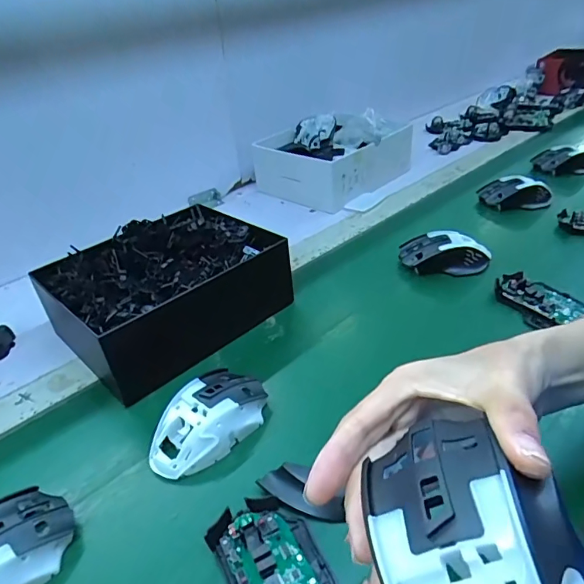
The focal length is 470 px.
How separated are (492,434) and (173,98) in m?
0.812

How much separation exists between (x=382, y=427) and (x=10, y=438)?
1.249 feet

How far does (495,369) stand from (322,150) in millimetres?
697

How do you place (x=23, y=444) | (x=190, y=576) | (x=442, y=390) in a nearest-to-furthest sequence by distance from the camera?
(x=442, y=390), (x=190, y=576), (x=23, y=444)

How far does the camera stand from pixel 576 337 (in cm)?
28.3

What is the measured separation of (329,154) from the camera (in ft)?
2.703

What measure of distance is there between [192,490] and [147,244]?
29.8cm

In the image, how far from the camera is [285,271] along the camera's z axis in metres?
0.551

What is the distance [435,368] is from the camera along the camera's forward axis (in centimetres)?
23.7

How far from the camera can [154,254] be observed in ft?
1.817

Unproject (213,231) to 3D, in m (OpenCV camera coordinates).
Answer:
(-0.093, -0.072, 0.558)

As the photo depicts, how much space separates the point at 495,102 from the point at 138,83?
0.837m

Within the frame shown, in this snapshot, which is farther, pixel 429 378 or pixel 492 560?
pixel 429 378

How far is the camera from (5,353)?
21.38 inches

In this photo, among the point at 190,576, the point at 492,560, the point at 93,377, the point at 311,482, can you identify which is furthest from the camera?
the point at 93,377

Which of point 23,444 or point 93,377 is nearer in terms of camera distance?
point 23,444

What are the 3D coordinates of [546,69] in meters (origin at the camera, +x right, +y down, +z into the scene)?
(0.624, -0.547, 1.151)

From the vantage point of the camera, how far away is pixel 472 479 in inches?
6.61

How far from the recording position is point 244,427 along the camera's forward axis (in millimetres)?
405

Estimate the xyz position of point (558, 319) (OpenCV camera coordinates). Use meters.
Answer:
(0.279, 0.029, 0.491)

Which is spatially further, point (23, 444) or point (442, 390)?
point (23, 444)

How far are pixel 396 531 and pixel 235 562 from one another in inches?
7.33

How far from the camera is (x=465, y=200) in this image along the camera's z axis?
0.752 m
